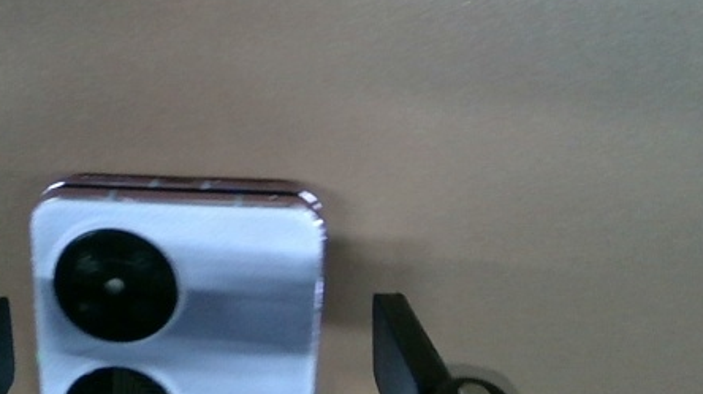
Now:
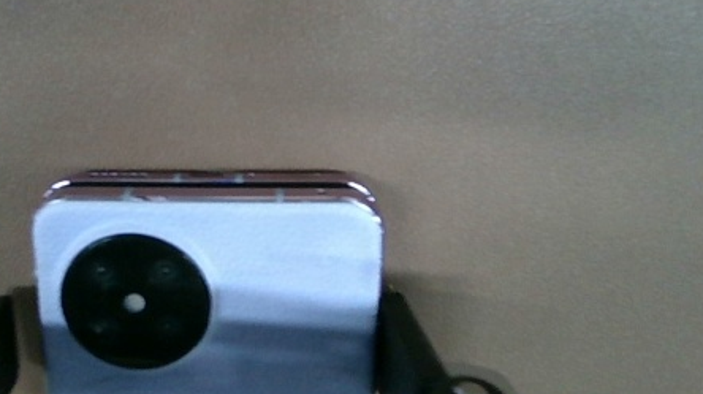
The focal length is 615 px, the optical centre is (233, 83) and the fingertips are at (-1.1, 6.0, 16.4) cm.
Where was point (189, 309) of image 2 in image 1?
[160, 293]
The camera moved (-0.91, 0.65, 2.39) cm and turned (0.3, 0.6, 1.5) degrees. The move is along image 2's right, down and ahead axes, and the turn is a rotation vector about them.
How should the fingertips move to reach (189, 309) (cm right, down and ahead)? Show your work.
In image 1: (160, 293)
Lens distortion: small
Corrected for the turn = (160, 293) rotated by (-0.3, -0.6, -1.5) degrees = (159, 299)
Parallax in x = 159 − 189 = -30 px
Pixels from centre = 159 − 233 = -74 px
Depth = (focal length × move right − pixels from centre × move ahead) / parallax = (615 × (-0.91) − (-74) × 2.39) / (-30) = (-559.65 − (-176.86)) / (-30) = -382.79 / (-30) = 12.8 cm
Right of the camera = (x − centre x) × depth / focal length = (189 − 233) × 12.8 / 615 = -0.9 cm
Down from the camera = (y − centre y) × depth / focal length = (309 − 83) × 12.8 / 615 = 4.7 cm
From the fingertips = (right, down, depth) − fingertips = (-0.9, 4.7, 12.8) − (-1.1, 6.0, 16.4) = (0.2, -1.3, -3.6) cm
If I closed now, would that point be between the fingertips? maybe
